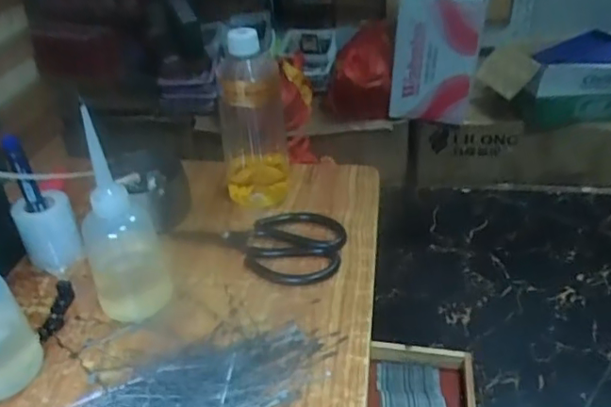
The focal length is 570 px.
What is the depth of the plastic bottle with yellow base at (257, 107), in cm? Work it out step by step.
Edge pixels: (241, 27), (261, 207)
Physical size ≈ 18.8 cm
Size in pixels = √((261 − 241)² + (207 − 27)²) = 181 px
Distance = focal length × physical size ÷ size in pixels = 570 × 18.8 ÷ 181 = 59.2 cm
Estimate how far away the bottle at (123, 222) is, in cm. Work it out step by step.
Edge pixels: (82, 102), (138, 322)
Physical size ≈ 19.0 cm
Size in pixels = √((138 − 82)² + (322 − 102)²) = 227 px
Distance = focal length × physical size ÷ size in pixels = 570 × 19.0 ÷ 227 = 47.7 cm
